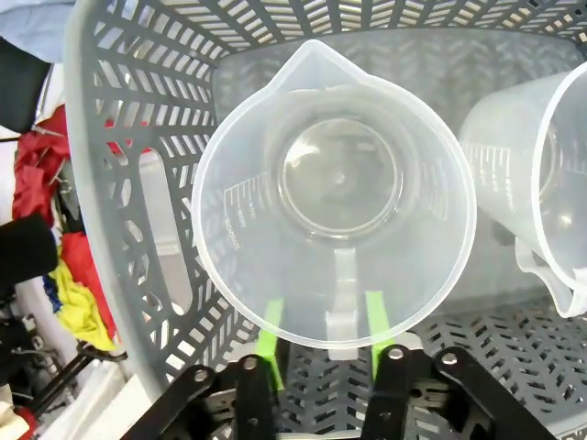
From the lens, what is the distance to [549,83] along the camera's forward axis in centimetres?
8.9

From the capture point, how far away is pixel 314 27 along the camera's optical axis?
0.172m

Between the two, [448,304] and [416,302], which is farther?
[448,304]

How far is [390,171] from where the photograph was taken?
19.9 centimetres

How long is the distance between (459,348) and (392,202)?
0.386 ft

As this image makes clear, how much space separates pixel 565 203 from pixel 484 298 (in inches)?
3.66

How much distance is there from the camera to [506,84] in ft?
0.580

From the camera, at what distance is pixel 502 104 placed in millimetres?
132

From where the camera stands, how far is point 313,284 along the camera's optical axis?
157 mm

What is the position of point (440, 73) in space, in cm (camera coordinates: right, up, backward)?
(9.2, 9.7, -18.4)

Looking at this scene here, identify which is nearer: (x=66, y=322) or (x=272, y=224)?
(x=272, y=224)

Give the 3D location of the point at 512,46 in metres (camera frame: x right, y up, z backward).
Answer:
(0.146, 0.121, -0.168)

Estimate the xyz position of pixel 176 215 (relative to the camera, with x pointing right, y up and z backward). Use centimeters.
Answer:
(-6.1, 0.5, -16.2)

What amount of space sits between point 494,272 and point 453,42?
0.535ft

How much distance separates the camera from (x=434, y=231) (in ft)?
0.428

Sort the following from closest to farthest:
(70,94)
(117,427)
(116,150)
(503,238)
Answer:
1. (70,94)
2. (116,150)
3. (503,238)
4. (117,427)

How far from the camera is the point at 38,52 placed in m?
0.689

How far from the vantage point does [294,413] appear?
158mm

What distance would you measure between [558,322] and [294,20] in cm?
26.3

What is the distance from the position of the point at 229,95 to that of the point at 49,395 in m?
1.570

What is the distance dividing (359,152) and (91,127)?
15.1cm

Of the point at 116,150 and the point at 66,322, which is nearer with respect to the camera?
the point at 116,150

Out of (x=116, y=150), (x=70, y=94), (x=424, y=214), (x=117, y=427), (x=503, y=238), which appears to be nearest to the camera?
(x=70, y=94)
